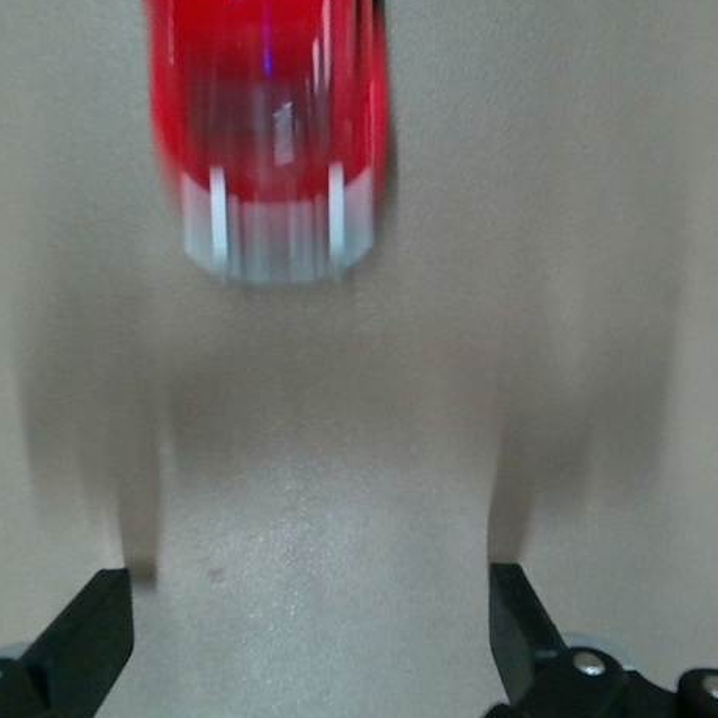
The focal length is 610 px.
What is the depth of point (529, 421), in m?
0.141
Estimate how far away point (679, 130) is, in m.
0.130
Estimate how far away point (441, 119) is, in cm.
12.9
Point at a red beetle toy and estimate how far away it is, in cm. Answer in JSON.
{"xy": [268, 116], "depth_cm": 11.9}
